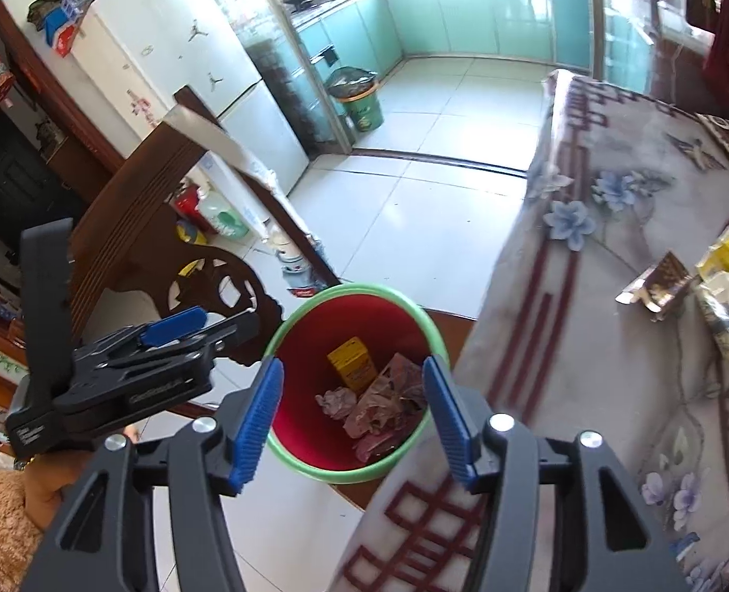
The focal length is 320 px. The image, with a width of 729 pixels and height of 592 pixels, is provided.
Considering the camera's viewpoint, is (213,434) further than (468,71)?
No

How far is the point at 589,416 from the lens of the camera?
19.4cm

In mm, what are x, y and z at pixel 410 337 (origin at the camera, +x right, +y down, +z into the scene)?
(64, 57, 436)

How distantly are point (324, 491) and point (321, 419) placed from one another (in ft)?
1.95

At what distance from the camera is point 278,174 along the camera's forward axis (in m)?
1.56

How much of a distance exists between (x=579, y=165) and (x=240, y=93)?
56.33 inches

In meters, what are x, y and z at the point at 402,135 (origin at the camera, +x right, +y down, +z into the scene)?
(0.218, -0.893, 1.611)

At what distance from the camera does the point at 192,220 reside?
160.0 cm

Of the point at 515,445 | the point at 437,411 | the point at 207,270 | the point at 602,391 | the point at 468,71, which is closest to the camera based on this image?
the point at 515,445

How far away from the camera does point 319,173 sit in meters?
1.67

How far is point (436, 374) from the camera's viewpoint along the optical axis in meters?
0.10

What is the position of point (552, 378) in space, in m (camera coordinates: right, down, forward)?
(0.152, 0.068, 0.220)

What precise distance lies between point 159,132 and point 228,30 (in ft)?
3.92

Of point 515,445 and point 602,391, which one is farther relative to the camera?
point 602,391

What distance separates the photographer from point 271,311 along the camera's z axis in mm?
541

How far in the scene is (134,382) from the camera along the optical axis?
0.361 feet

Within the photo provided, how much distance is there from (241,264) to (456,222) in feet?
3.19

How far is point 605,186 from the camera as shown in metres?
0.28

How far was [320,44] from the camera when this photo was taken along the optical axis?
1.44 meters

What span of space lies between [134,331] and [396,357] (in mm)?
405

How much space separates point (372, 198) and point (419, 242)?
14.17 inches

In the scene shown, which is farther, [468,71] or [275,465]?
[468,71]

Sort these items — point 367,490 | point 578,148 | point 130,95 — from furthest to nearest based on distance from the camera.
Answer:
1. point 130,95
2. point 367,490
3. point 578,148
